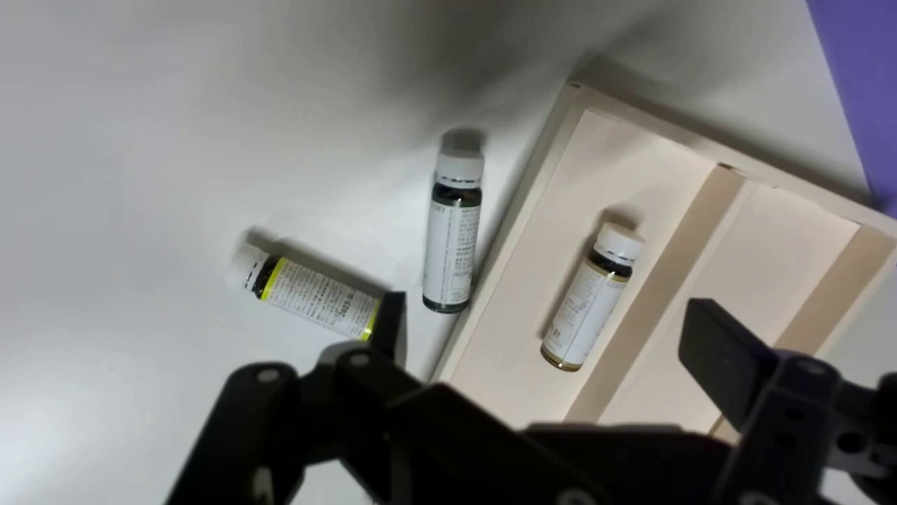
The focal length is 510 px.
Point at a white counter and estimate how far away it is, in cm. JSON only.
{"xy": [174, 154], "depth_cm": 24.4}
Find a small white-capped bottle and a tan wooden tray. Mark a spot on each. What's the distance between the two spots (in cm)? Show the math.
Small white-capped bottle: at (588, 306), depth ≈ 25.5 cm
Tan wooden tray: at (518, 392), depth ≈ 30.1 cm
Gap across the image ≈ 6.2 cm
Depth gap = 30.1 − 25.5 = 4.6 cm
Straight-line distance = √(gap across the image² + depth gap²) = √(6.2² + 4.6²) = 7.7 cm
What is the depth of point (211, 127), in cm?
24.0
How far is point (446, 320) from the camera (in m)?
0.282
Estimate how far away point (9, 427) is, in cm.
30.2
